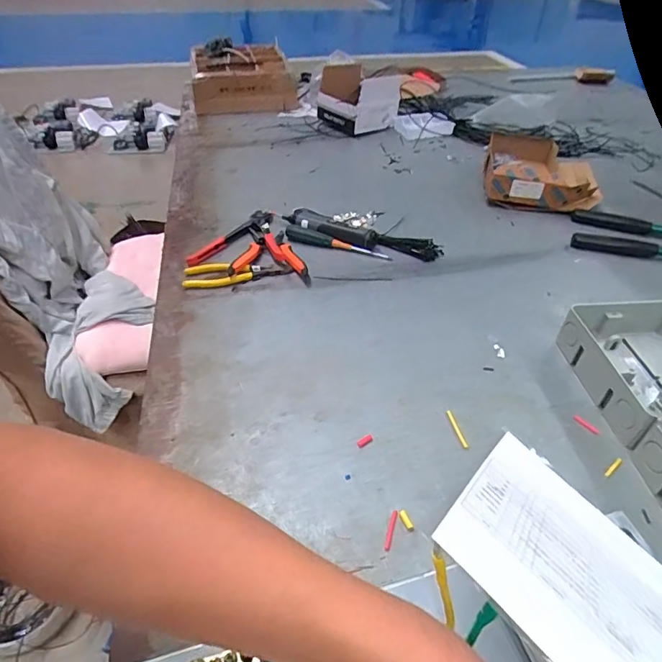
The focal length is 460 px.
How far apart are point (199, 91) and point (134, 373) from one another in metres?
0.817

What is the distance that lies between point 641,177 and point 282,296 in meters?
0.884

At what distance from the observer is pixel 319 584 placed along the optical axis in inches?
9.00

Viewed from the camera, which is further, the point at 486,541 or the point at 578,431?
the point at 578,431

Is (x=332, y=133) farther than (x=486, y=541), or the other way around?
(x=332, y=133)

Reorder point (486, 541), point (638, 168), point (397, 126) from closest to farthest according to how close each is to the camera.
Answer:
point (486, 541)
point (638, 168)
point (397, 126)

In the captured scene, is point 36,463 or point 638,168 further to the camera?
point 638,168

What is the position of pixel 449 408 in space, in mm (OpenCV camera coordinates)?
(137, 89, 534)

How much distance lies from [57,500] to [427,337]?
485 mm

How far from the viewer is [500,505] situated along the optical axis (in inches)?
13.48

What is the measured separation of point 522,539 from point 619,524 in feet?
0.554

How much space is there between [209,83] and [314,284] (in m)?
0.817

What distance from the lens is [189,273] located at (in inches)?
27.69

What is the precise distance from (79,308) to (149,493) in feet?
2.328

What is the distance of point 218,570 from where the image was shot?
0.718 ft

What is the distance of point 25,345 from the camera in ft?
2.339

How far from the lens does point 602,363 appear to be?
53.2 centimetres

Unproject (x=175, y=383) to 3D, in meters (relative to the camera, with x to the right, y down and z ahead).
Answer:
(-0.184, 0.062, 0.547)

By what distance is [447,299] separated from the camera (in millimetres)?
681

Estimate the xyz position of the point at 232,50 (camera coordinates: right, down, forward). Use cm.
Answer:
(-29.7, -84.0, 138.5)

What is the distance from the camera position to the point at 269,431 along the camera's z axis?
0.505m

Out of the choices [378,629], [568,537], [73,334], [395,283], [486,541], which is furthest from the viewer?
[73,334]

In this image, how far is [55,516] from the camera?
21.7 centimetres
